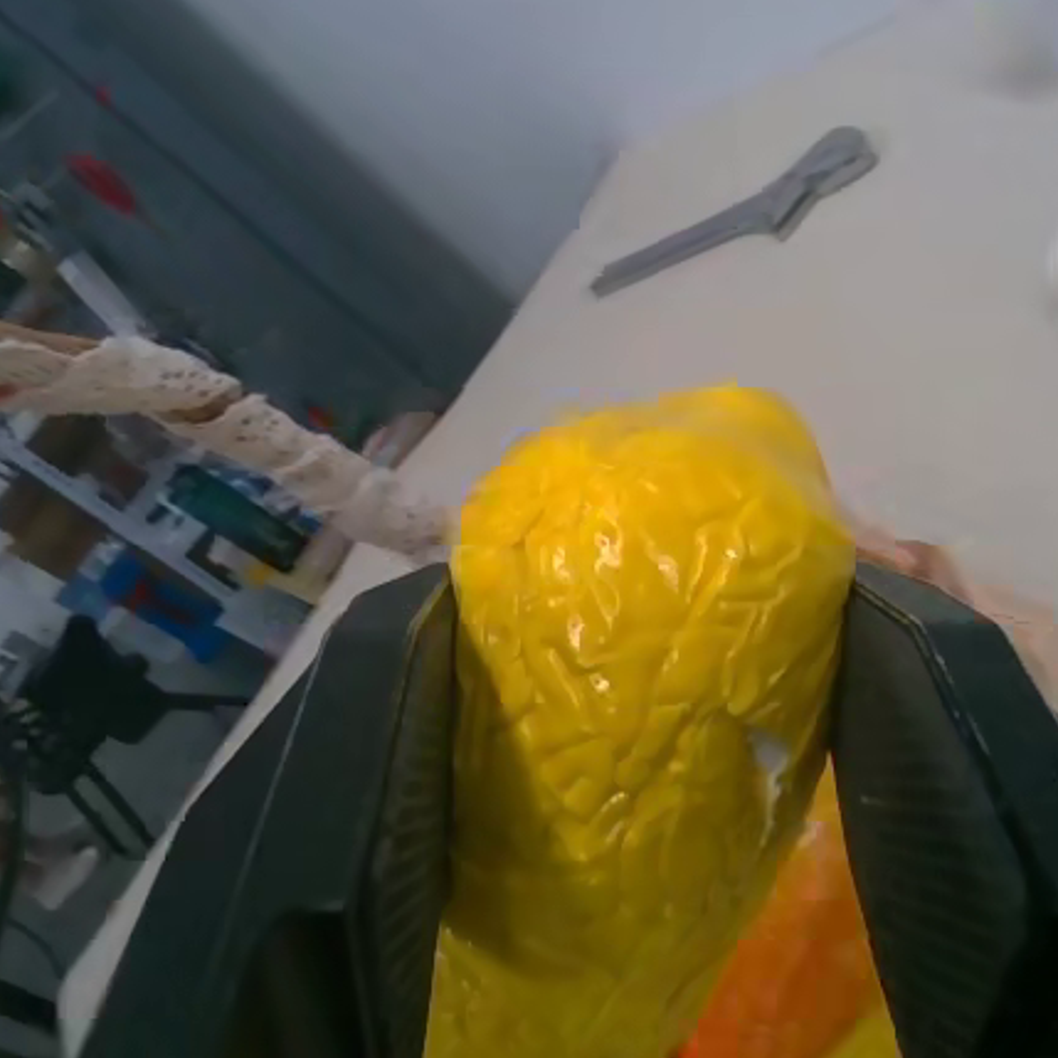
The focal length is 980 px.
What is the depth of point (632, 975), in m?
0.085
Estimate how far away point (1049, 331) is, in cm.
33.1
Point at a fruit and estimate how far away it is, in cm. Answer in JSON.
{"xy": [639, 652], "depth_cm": 7.9}
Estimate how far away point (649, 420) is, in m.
0.093
